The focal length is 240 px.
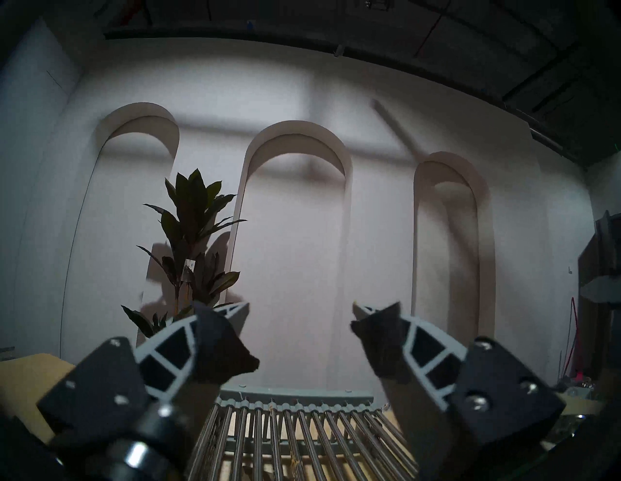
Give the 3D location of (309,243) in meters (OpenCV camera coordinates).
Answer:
(0.035, 0.032, 1.783)

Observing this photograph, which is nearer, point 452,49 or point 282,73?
point 282,73

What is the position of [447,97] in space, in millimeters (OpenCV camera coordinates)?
(1376, -1360, 2032)

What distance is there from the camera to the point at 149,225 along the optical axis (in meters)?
1.631

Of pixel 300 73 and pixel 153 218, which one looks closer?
pixel 153 218

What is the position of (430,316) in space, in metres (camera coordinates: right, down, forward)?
(1.000, 0.618, 1.799)

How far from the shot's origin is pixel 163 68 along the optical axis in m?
1.693

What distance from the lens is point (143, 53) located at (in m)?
1.699

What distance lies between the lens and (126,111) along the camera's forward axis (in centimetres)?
165.5

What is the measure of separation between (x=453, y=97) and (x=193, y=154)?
7.918 ft

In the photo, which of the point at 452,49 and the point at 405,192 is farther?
the point at 452,49

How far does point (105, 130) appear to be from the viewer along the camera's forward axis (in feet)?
5.359

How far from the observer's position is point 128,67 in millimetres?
1651

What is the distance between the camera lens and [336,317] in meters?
1.645

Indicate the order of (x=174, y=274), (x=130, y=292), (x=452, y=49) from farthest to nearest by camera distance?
(x=452, y=49) > (x=130, y=292) > (x=174, y=274)

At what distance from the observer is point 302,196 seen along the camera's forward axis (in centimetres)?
184.5

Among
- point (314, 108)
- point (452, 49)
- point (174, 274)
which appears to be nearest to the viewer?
point (174, 274)

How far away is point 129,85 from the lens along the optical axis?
5.325ft

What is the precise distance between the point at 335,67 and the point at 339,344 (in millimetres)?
2237

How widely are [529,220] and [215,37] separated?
132.26 inches

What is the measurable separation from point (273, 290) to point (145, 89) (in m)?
1.891

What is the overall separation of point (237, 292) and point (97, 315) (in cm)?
105.4

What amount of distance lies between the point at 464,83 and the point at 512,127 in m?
0.722
